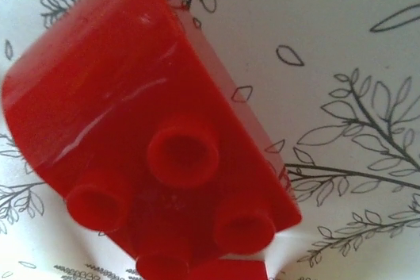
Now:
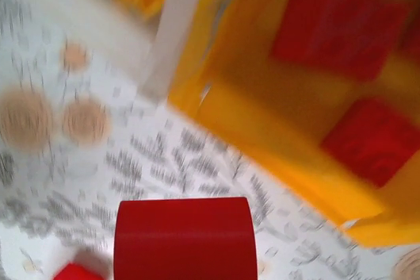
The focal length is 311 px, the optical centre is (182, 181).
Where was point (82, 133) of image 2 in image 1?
out of view
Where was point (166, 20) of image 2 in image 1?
out of view
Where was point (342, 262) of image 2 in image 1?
out of view
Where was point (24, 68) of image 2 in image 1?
out of view
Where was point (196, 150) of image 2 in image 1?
out of view
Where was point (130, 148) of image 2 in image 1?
out of view
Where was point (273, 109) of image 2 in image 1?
out of view
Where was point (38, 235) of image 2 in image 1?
out of view
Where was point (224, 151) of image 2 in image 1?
out of view
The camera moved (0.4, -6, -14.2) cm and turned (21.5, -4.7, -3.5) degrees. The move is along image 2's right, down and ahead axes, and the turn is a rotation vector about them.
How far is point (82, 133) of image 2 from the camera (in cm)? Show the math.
Match in image 1: out of view, so can't triangulate
Depth ≈ 19.1 cm
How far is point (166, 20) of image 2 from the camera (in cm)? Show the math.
Match in image 1: out of view, so can't triangulate
Depth ≈ 10.5 cm
